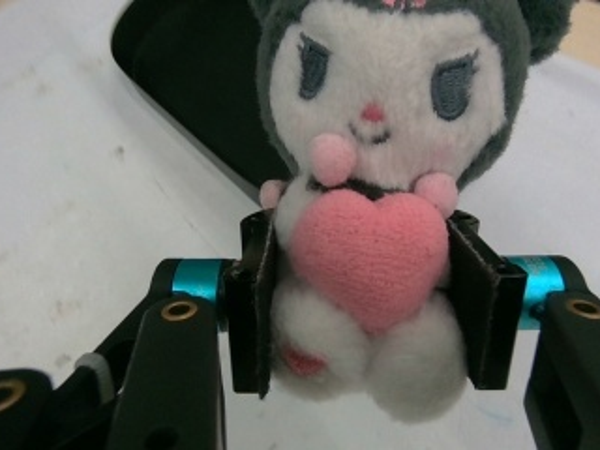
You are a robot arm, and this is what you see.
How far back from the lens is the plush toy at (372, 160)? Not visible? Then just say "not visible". 64 millimeters.
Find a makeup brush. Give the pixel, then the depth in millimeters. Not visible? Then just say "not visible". not visible
